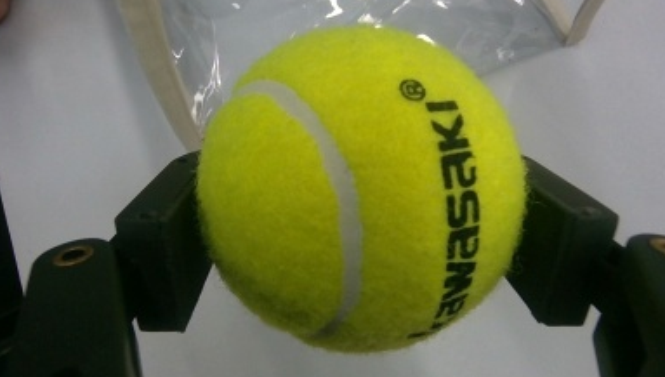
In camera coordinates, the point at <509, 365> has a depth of 0.205 m.
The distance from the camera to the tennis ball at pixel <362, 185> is 0.060 m.
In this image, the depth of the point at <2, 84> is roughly 0.269 m.
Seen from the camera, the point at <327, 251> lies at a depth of 0.063 m.
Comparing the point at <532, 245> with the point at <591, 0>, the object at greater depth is the point at <591, 0>.
